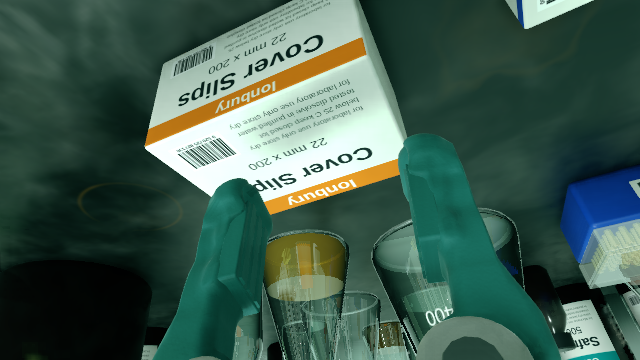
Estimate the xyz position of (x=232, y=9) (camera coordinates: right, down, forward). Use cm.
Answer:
(-3.5, -6.9, 15.3)

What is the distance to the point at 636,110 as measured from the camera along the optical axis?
0.23 m

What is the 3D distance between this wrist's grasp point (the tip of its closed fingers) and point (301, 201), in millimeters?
62

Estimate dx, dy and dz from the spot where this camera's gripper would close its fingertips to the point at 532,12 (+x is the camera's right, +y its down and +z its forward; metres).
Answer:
(0.070, -0.061, 0.009)

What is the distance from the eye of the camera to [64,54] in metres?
0.16

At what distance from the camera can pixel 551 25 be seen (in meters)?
0.17

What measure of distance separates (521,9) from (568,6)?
16 millimetres

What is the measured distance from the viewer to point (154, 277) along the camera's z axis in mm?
372

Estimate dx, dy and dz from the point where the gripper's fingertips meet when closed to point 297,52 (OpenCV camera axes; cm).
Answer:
(-1.1, -4.7, 0.9)

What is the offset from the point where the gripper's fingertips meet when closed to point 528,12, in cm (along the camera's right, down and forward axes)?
(6.9, -6.1, 0.9)

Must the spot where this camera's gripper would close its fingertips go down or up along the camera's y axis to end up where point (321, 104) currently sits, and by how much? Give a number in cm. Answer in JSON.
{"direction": "up", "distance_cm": 2.9}

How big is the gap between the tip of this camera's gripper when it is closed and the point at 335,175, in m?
0.04

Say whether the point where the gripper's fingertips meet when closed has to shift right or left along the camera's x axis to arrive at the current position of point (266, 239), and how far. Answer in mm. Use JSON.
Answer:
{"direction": "left", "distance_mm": 21}

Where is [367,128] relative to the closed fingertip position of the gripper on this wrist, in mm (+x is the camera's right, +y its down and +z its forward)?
(14, -22, 21)

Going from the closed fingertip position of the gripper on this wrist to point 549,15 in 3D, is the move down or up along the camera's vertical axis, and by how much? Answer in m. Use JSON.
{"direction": "up", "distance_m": 0.060}

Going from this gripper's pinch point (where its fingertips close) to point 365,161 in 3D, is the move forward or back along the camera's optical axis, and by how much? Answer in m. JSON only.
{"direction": "forward", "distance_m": 0.038}

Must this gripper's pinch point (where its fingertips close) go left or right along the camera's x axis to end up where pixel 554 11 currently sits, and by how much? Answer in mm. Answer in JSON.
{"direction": "right", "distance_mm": 78}

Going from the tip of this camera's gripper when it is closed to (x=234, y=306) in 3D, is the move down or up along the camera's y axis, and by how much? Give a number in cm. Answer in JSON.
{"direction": "down", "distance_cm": 3.0}
